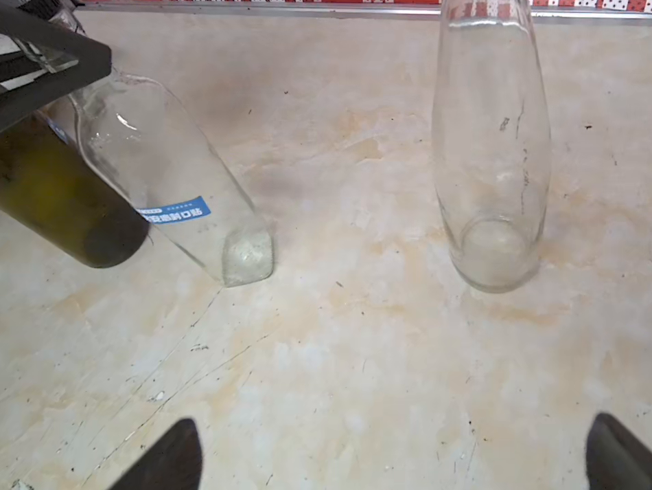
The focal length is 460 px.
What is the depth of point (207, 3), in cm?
74.8
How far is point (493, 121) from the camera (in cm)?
23.8
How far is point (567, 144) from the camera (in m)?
0.442
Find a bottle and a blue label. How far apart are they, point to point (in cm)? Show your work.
Bottle: pixel (490, 102), depth ≈ 23.1 cm
Blue label: pixel (193, 208), depth ≈ 35.0 cm
Gap across the image ≈ 20.6 cm
Depth gap = 35.0 - 23.1 = 11.9 cm
Total distance = √(gap across the image² + depth gap²) = √(20.6² + 11.9²) = 23.8 cm
